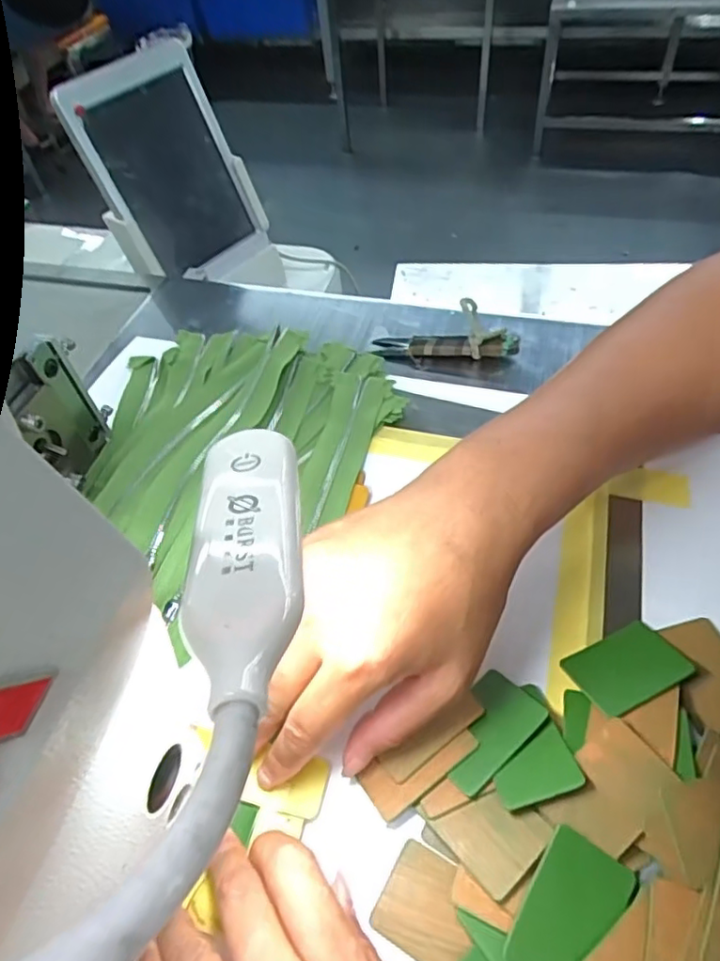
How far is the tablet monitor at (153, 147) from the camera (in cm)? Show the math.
Edge pixels: (153, 40), (263, 285)
Physical size ≈ 27.7 cm
Apparent size = √((263 − 153)² + (285 − 40)²) = 269 px
Focal length ≈ 600 px
Depth = focal length × physical size ÷ apparent size = 600 × 27.7 ÷ 269 = 61.8 cm
